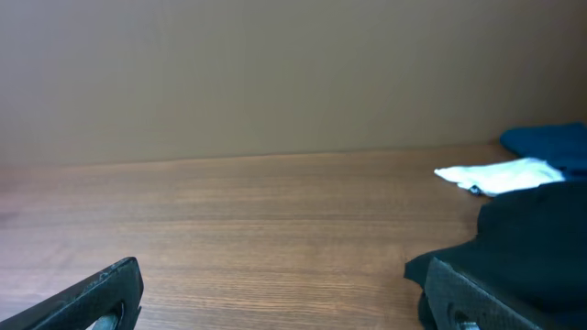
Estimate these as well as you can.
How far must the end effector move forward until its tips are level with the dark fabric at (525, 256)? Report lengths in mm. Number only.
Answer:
146
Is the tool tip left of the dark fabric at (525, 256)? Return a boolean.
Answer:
true
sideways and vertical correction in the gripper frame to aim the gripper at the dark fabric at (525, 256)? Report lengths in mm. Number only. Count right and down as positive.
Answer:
[220, 123]
